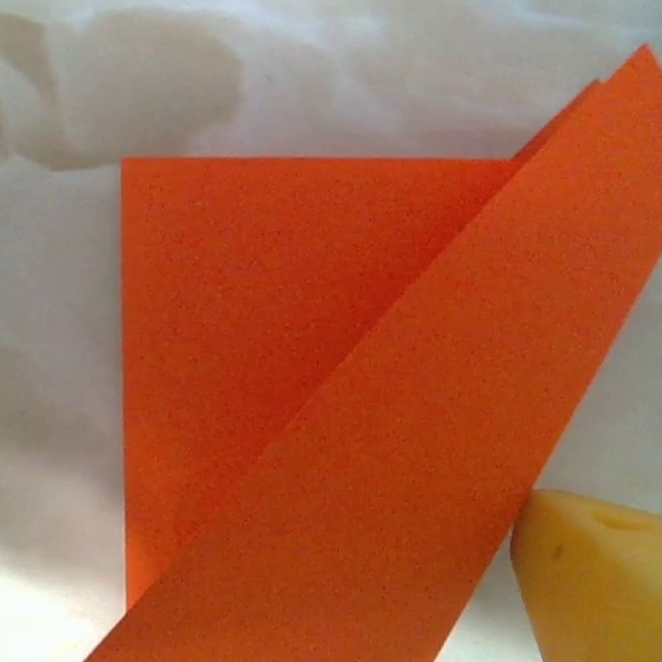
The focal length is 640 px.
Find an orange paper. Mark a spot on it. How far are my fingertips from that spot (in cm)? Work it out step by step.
Where the fingertips would meet: at (242, 523), depth ≈ 9.3 cm
Orange paper: at (339, 473), depth ≈ 7.7 cm
Ahead = object depth - fingertip depth = 7.7 - 9.3 = -1.6 cm
Right of the fingertips ≈ 1.2 cm
Down from the fingertips ≈ -1.2 cm
Distance = √(ahead² + right² + down²) = √((-1.6)² + 1.2² + (-1.2)²) = 2.3 cm
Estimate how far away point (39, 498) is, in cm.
10.5
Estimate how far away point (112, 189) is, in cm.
9.7
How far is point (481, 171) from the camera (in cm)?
8.9
